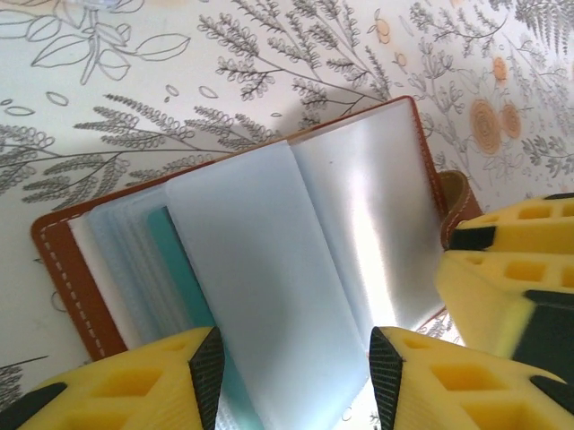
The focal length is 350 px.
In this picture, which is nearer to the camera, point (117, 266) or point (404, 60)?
point (117, 266)

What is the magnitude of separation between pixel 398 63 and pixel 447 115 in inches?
1.91

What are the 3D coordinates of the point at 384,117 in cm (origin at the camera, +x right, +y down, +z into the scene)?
(3.9, -4.0, 14.3)

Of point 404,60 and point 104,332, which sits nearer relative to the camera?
point 104,332

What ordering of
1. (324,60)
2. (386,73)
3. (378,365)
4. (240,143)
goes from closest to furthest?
(378,365), (240,143), (324,60), (386,73)

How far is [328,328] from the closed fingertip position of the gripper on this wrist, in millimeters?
28

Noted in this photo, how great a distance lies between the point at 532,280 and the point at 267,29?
0.134 m

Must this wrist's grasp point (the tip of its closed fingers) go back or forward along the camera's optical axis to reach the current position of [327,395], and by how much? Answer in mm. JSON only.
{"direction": "forward", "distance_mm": 23}

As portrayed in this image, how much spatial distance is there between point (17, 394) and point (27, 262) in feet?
0.113

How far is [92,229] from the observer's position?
9.3cm

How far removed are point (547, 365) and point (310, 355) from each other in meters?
0.066

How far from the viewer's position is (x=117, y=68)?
11.2 centimetres

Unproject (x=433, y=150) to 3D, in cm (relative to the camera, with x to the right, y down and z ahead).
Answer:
(8.4, -3.8, 20.3)

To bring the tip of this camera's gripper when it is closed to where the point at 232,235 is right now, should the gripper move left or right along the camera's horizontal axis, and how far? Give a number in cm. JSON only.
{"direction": "left", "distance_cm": 1.8}

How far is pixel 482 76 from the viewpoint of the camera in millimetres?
243

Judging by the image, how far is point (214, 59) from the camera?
131 mm

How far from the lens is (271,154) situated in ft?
0.359

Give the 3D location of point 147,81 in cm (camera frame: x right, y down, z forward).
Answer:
(-4.8, -4.5, 11.6)

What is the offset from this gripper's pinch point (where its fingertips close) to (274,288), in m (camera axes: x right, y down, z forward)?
(-0.006, -0.012, 0.013)

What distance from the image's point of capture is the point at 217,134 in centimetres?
12.9

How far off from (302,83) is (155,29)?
0.205 ft

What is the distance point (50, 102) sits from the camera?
10.1 cm

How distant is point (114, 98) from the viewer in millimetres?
110

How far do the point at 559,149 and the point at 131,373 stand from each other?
0.375 metres

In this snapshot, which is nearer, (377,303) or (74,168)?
(74,168)

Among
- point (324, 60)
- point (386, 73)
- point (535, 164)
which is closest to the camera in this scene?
point (324, 60)

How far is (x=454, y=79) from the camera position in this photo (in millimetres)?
223
